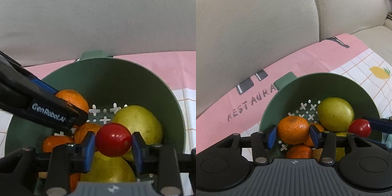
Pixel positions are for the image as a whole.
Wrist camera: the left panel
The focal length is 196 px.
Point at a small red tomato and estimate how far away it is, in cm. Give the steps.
Position in the image: (113, 140)
Endpoints: (114, 122), (114, 157)
Size in pixels = 157 - 122 = 35 px
True size ~ 2.5 cm
Depth = focal length * true size / size in pixels = 196 * 2.5 / 35 = 14.0 cm
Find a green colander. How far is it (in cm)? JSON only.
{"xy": [124, 76], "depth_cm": 23.7}
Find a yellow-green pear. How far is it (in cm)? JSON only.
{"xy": [140, 120], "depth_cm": 19.2}
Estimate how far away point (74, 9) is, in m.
0.351
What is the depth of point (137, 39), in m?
0.363
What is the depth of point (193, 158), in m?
0.086
